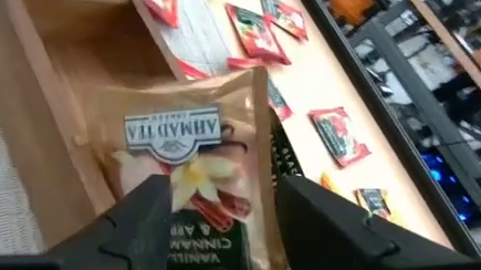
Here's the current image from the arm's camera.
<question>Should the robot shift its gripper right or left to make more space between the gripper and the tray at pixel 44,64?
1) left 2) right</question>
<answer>2)</answer>
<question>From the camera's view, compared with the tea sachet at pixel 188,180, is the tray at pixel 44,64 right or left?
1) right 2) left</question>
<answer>2)</answer>
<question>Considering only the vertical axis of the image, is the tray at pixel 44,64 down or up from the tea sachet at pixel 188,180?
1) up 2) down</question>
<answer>1)</answer>
